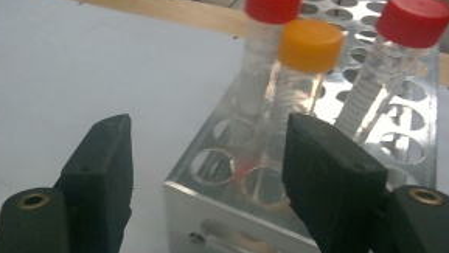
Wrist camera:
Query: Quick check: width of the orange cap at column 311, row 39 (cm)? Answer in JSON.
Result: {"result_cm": 2.0}
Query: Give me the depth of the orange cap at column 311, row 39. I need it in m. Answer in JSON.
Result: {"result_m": 0.112}
